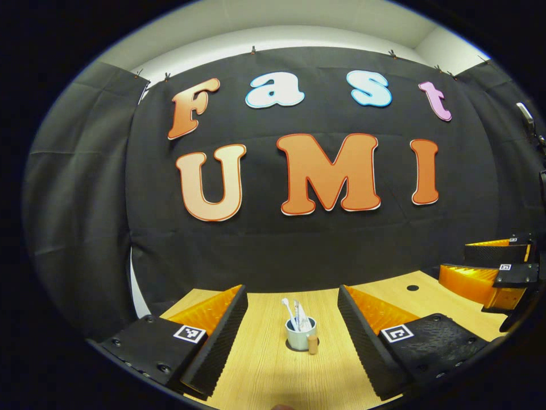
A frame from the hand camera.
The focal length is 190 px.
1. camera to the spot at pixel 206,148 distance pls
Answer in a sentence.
In camera coordinates, the spot at pixel 206,148 has a depth of 695 mm.
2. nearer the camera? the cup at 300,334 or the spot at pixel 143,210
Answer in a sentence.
Between the cup at 300,334 and the spot at pixel 143,210, the one that comes first in depth is the cup at 300,334.
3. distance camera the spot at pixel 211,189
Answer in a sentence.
From the lens, the spot at pixel 211,189 is about 711 mm away.
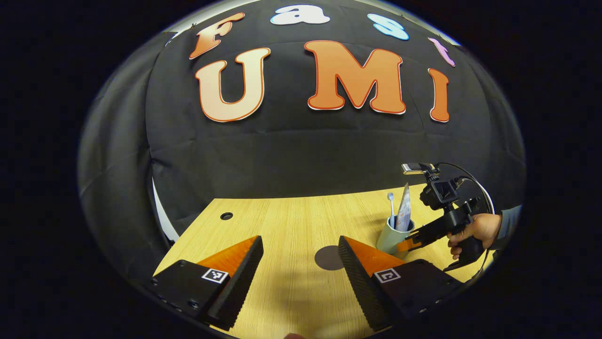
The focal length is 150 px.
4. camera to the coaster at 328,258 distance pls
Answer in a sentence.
In camera coordinates, the coaster at 328,258 has a depth of 354 mm.
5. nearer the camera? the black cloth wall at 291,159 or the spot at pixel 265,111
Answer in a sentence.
Between the black cloth wall at 291,159 and the spot at pixel 265,111, the one that comes first in depth is the spot at pixel 265,111.
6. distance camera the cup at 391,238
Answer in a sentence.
From the lens, the cup at 391,238 is about 291 mm away.
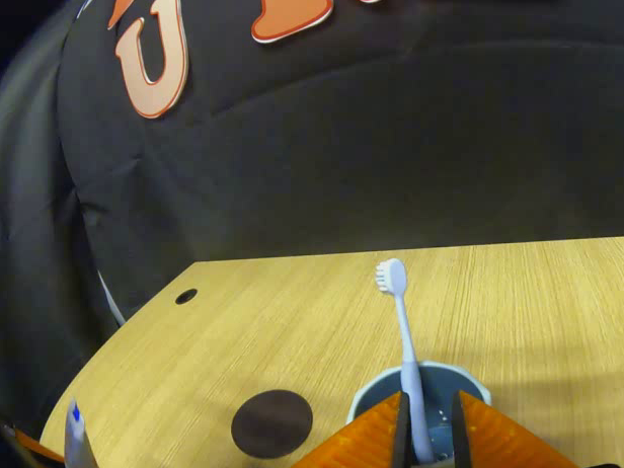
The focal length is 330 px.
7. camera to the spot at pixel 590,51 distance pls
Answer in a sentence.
In camera coordinates, the spot at pixel 590,51 has a depth of 219 mm.
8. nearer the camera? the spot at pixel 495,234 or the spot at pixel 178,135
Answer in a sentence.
Between the spot at pixel 495,234 and the spot at pixel 178,135, the one that comes first in depth is the spot at pixel 495,234.
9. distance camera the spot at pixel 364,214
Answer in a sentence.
From the lens, the spot at pixel 364,214 is about 481 mm away.
